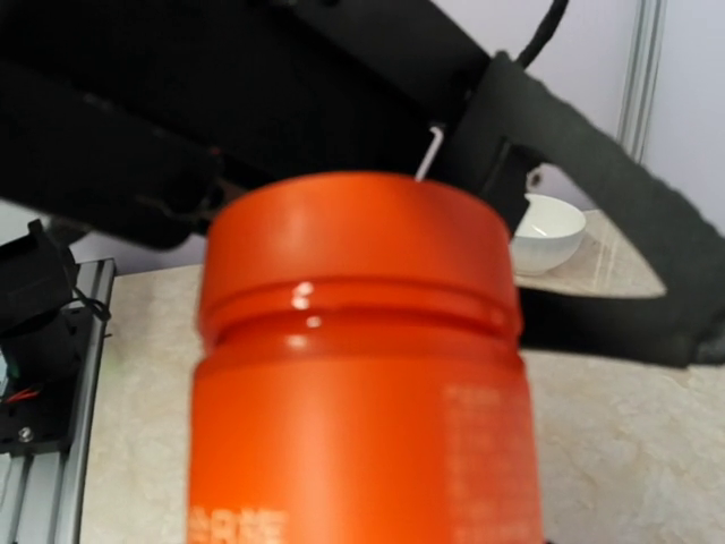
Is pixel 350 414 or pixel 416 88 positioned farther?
pixel 416 88

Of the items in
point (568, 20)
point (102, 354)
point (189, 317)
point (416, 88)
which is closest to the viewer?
point (416, 88)

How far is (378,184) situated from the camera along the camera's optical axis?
0.072 m

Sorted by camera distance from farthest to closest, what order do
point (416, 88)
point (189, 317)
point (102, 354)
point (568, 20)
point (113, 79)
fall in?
1. point (568, 20)
2. point (189, 317)
3. point (102, 354)
4. point (416, 88)
5. point (113, 79)

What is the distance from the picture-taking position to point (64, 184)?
83 mm

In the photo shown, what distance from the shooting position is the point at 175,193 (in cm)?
9.4

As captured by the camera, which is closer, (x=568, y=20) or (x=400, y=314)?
(x=400, y=314)

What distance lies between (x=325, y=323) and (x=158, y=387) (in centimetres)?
46.4

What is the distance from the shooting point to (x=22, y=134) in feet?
0.251

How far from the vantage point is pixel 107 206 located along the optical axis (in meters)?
0.089

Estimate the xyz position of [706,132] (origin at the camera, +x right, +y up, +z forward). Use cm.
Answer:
(45.9, 18.4, 67.9)

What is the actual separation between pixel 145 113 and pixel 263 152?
0.079 feet

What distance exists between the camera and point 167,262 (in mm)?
707

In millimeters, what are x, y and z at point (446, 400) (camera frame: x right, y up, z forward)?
(10, -14, 63)

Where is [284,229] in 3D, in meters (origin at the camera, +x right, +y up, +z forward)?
(-0.009, 0.005, 0.071)

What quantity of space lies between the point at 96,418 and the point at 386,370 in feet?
1.510

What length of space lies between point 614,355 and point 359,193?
0.052 m

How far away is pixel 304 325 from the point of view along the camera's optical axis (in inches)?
2.64

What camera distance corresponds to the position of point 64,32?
7.9cm

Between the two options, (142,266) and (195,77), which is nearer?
(195,77)

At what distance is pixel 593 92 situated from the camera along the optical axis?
2.523 ft

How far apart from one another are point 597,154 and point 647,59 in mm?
790
